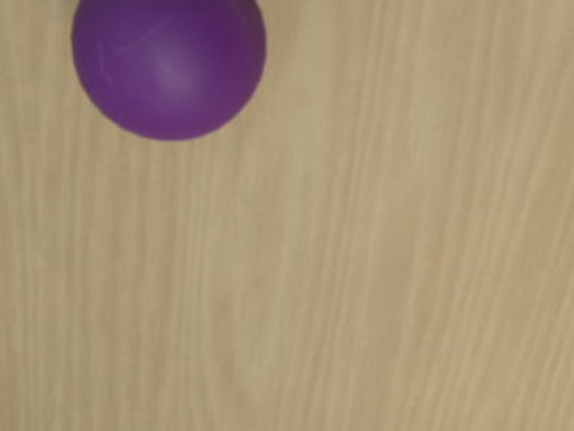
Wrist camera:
Depth of the ball at 168,42 from the viewer in millimeters? Answer: ~166 millimetres
Camera distance of point 254,378 in millimeters? Answer: ~257 millimetres
Compare point 307,360 with point 345,126: which one is closer to the camera? Answer: Point 345,126
Would you say point 30,290 lies more than 130 millimetres from where the camera is? (yes/no) Answer: Yes
What depth does the camera see point 69,239 at in millimeters? Answer: ~233 millimetres
How much distance separates the camera from point 164,225 in millimeters? Answer: ~232 millimetres
